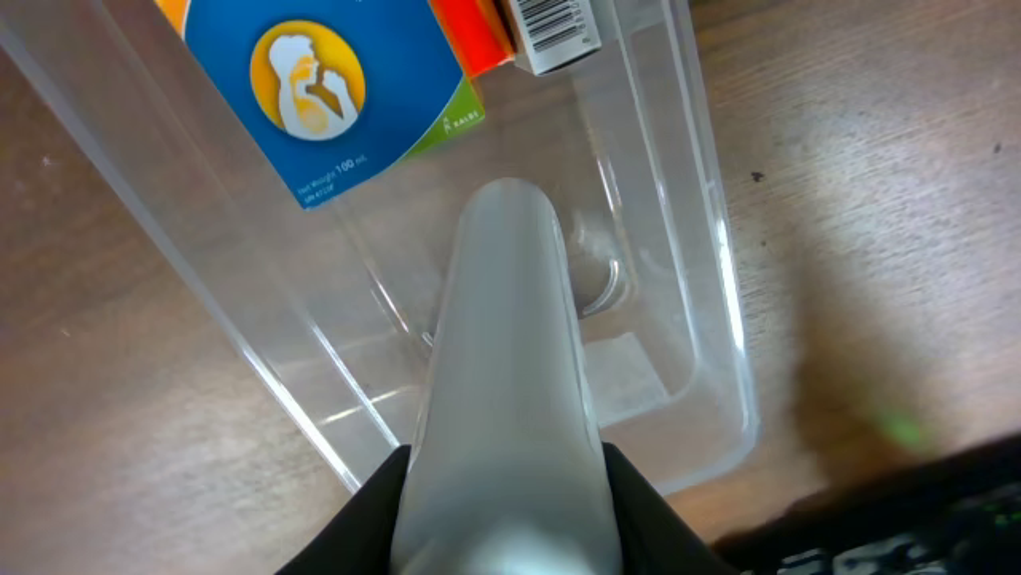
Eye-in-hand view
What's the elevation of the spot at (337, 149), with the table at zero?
around 8.3 centimeters
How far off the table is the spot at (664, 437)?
around 8.1 centimeters
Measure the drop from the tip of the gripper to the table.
around 15.3 centimeters
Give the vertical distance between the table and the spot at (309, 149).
around 8.3 centimeters
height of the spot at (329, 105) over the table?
around 8.3 centimeters
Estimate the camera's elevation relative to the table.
around 22.3 centimeters
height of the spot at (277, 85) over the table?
around 8.3 centimeters
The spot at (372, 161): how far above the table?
around 8.3 centimeters
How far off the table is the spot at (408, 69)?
around 8.3 centimeters
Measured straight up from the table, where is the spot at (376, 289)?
around 0.0 centimeters
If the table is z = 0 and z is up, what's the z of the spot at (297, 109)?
around 8.3 centimeters
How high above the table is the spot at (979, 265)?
around 0.0 centimeters
